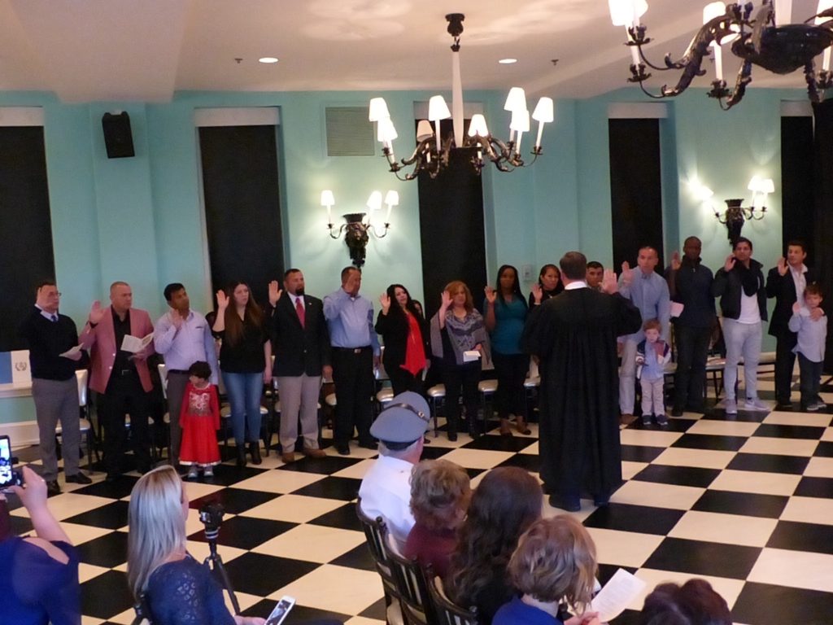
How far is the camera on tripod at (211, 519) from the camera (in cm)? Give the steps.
Edge pixels: (210, 502), (214, 540)
Actual size ≈ 11.8 cm
Size in the image = √((214 − 210)² + (540 − 502)²) = 38 px
Focal length ≈ 890 px
Depth = focal length × actual size / size in the image = 890 × 11.8 / 38 = 276.4 cm
